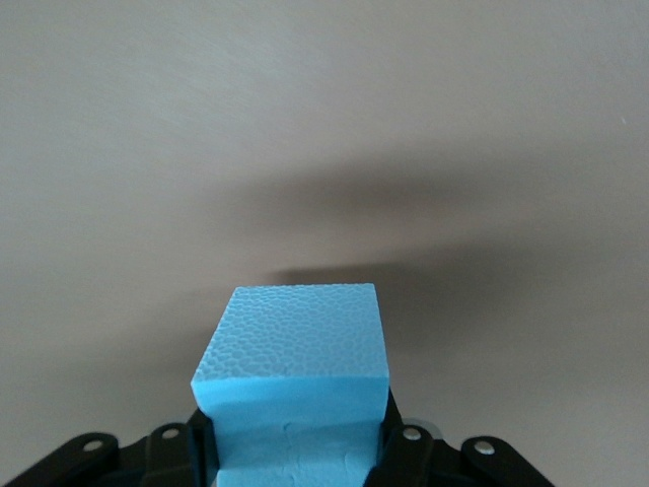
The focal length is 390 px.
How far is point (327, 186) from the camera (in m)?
0.197
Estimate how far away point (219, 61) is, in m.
0.177
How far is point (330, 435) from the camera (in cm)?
12.7
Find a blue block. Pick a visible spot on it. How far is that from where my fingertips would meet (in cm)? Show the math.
Where the fingertips would meet: at (303, 396), depth ~ 16.4 cm
Blue block: at (291, 379), depth ~ 11.9 cm
Ahead = object depth - fingertip depth = 11.9 - 16.4 = -4.5 cm
Right of the fingertips ~ -0.1 cm
Down from the fingertips ~ -2.2 cm
Distance = sqrt(ahead**2 + right**2 + down**2) = sqrt((-4.5)**2 + (-0.1)**2 + (-2.2)**2) = 5.0 cm
